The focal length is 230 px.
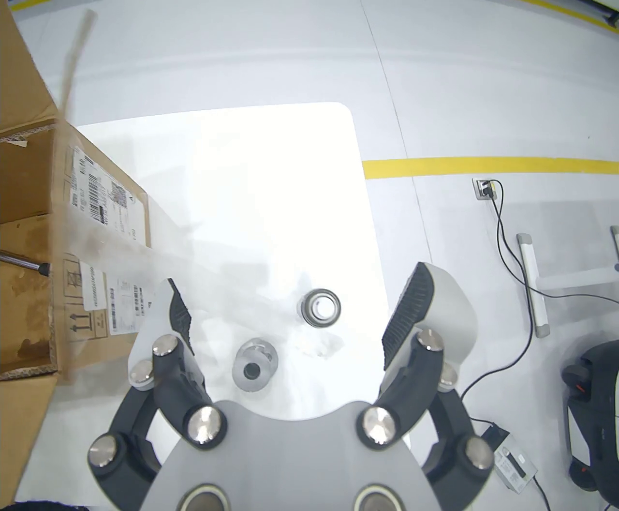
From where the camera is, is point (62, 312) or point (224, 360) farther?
point (224, 360)

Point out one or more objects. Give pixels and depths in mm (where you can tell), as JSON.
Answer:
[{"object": "flanged hub", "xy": [254, 368], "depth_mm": 273}, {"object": "ring", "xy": [318, 305]}]

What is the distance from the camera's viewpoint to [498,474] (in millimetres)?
762

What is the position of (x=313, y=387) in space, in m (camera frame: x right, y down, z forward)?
(0.017, 0.181, 0.326)

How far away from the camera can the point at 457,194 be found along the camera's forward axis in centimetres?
109.6

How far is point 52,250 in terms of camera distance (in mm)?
174

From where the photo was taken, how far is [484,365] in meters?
0.909

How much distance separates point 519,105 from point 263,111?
5.872 feet

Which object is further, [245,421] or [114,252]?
[114,252]

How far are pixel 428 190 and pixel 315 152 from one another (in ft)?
3.035

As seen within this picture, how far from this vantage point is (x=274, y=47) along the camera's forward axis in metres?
1.216

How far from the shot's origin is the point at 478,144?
1184mm

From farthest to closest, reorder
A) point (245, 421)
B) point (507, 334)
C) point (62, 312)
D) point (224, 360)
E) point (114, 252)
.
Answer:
1. point (507, 334)
2. point (224, 360)
3. point (114, 252)
4. point (62, 312)
5. point (245, 421)

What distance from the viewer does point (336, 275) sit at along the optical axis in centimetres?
35.5

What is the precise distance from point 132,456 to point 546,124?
2.164 meters

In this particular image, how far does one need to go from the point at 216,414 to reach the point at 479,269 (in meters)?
1.263

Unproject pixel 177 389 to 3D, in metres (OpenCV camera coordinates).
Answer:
(-0.036, 0.038, 0.068)

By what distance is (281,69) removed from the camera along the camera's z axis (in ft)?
3.888
